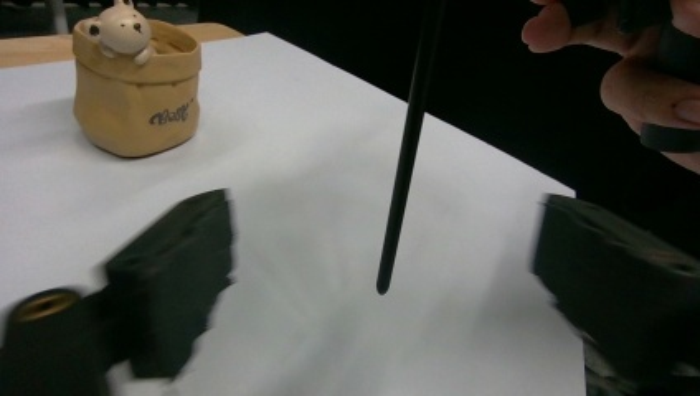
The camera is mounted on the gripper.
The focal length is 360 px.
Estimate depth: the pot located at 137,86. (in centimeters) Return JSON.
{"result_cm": 23.3}
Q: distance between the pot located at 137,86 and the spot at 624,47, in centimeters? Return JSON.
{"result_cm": 27.7}
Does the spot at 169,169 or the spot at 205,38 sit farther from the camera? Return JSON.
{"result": "spot at 205,38"}
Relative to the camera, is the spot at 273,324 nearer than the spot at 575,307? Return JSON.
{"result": false}
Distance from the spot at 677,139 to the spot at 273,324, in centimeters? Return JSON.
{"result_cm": 21.6}
